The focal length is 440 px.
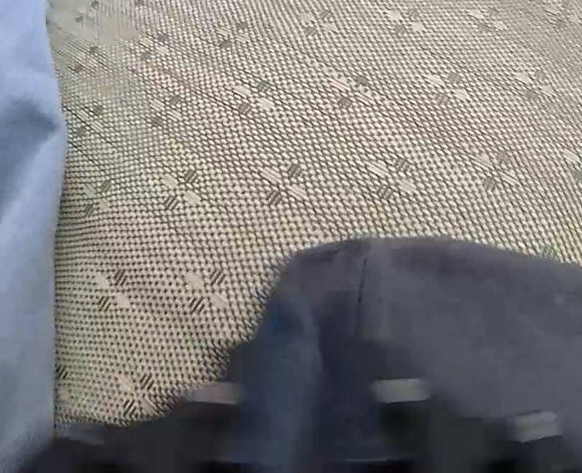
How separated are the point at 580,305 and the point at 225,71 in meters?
0.165

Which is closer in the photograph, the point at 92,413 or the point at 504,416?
the point at 504,416

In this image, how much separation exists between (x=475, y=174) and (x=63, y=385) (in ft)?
0.574

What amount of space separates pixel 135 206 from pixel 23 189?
0.045m

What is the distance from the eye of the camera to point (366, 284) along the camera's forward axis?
0.443 feet

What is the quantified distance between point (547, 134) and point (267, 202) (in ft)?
0.367

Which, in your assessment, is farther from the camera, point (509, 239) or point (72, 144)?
point (72, 144)

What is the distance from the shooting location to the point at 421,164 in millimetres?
152

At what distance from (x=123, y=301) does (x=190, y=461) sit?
10.1 centimetres

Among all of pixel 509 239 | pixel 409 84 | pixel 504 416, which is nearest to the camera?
pixel 504 416

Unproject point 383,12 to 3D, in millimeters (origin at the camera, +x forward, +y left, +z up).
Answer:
(175, -41, 99)

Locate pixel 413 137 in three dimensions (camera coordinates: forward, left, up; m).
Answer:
(0.156, -0.045, 0.036)

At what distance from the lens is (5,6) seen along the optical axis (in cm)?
16.5

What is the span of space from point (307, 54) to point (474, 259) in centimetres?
10.6

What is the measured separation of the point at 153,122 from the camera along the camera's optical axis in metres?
0.176

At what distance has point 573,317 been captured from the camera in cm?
12.0

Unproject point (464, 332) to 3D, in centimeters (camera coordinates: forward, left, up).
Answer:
(12.6, -5.3, -3.0)

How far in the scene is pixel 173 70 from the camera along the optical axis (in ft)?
0.598

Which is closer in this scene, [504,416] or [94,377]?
[504,416]

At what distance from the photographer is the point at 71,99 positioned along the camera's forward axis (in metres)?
0.187

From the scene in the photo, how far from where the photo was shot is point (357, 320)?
0.130m

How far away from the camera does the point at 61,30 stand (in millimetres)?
206

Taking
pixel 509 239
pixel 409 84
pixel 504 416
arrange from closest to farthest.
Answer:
pixel 504 416, pixel 509 239, pixel 409 84
